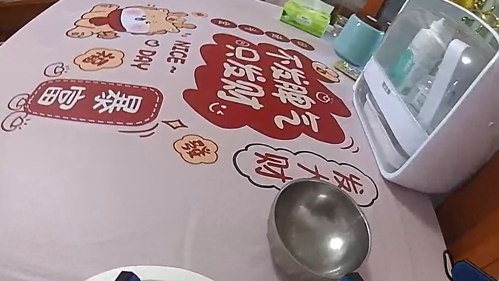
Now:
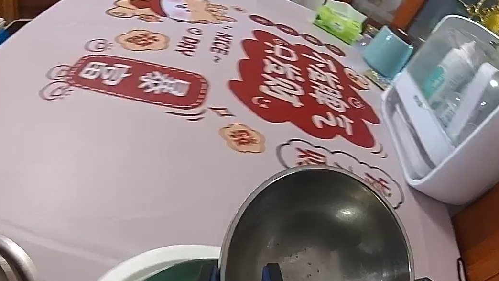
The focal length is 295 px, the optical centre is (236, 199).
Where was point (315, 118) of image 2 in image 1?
[277, 119]
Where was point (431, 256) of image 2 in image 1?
[413, 252]
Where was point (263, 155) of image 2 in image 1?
[217, 165]
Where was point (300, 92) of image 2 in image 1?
[261, 93]
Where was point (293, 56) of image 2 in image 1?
[255, 56]
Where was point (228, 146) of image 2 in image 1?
[180, 159]
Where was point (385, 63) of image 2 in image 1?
[356, 53]
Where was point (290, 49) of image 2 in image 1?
[253, 49]
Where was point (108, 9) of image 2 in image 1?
[68, 30]
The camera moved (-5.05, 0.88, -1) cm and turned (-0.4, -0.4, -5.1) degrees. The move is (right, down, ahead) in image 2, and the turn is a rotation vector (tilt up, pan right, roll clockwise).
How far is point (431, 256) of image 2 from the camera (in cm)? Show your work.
Match in image 1: (413, 252)
Lens distortion: too large to triangulate
Depth ≈ 37.1 cm
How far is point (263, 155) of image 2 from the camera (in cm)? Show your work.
Match in image 1: (217, 165)
Lens distortion: small
With the camera's turn undone = (217, 165) rotated by (0.4, 0.4, 5.1) degrees = (222, 161)
Parallax in x = 222 − 263 = -41 px
Pixels from centre = 222 − 236 = -14 px
Depth = (focal length × move right − pixels from centre × move ahead) ÷ parallax = (295 × (-5.05) − (-14) × (-1)) ÷ (-41) = (-1489.75 − 14) ÷ (-41) = -1503.75 ÷ (-41) = 36.7 cm
